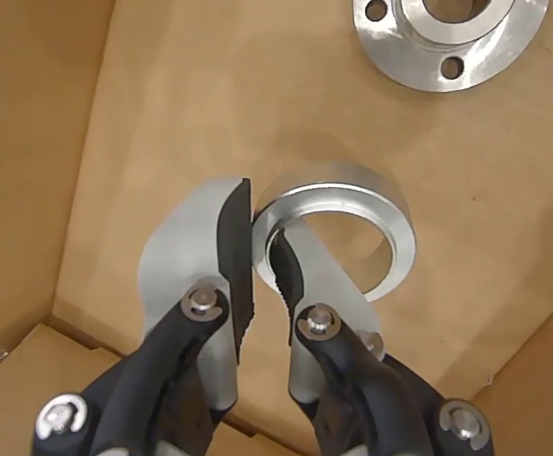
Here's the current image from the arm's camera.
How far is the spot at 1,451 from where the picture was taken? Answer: 6.6 inches
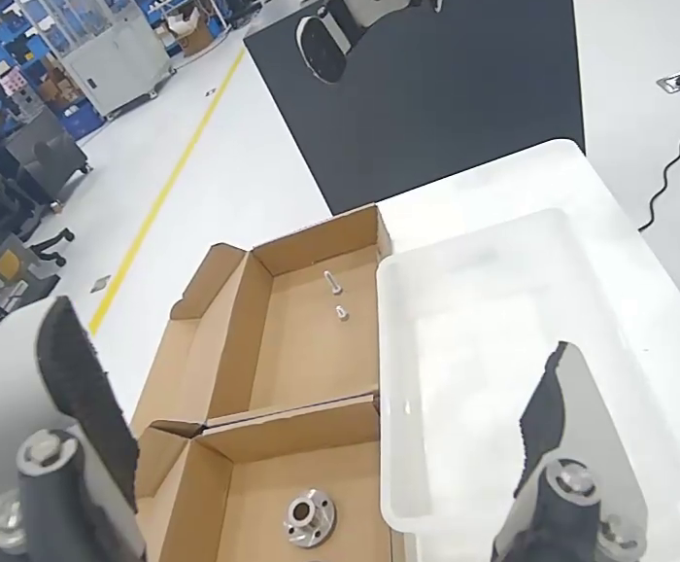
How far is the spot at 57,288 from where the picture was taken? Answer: 116.0 inches
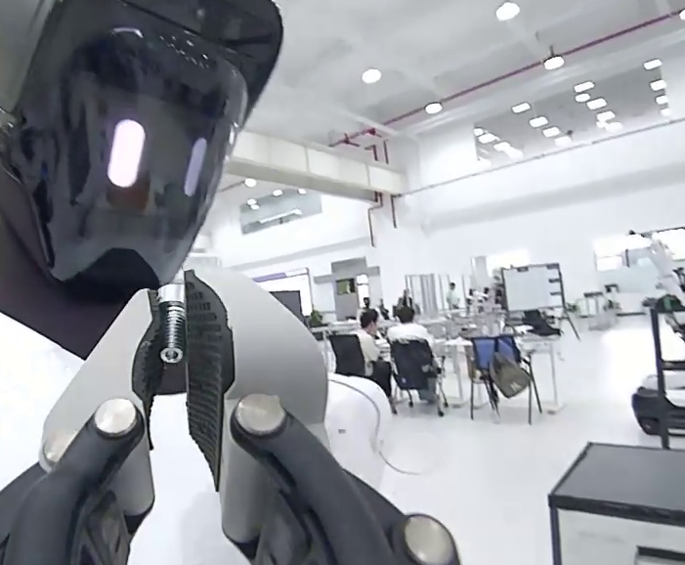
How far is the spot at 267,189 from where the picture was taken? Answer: 264.3 inches
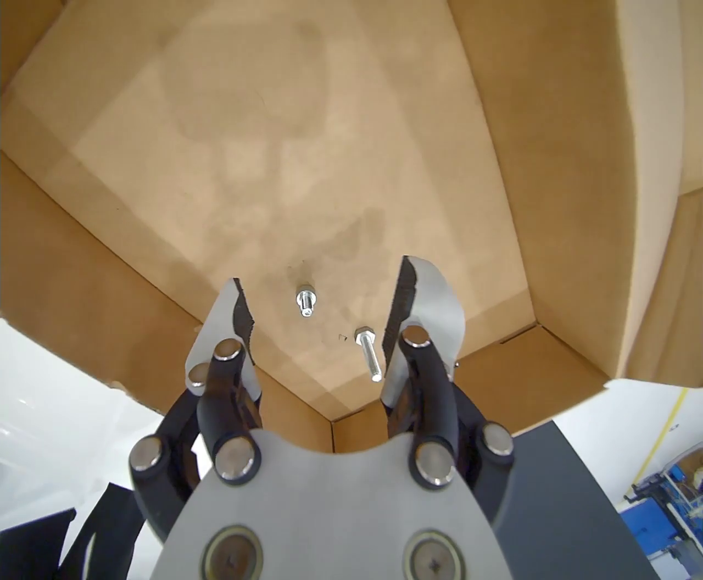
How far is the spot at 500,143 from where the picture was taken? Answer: 5.1 inches
